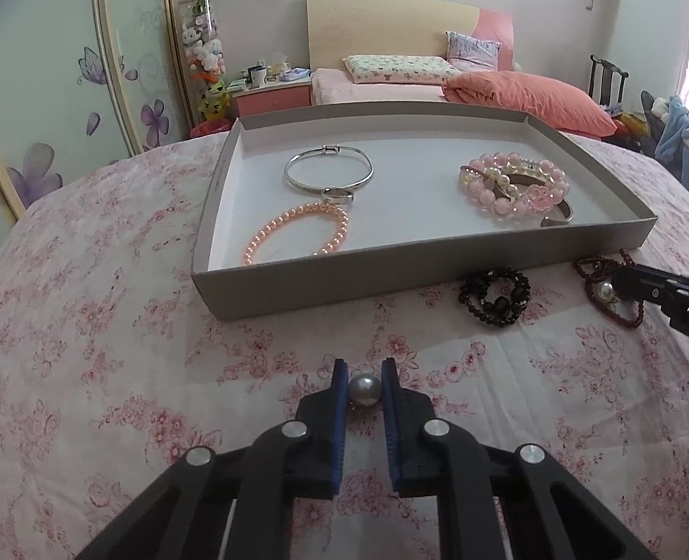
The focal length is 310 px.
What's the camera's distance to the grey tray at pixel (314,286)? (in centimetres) 13.8
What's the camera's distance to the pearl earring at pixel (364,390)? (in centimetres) 11.3
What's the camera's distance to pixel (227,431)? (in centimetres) 11.1
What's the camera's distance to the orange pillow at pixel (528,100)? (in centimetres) 89.0
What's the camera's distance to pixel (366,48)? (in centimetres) 163.0
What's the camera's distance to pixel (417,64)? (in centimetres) 148.5
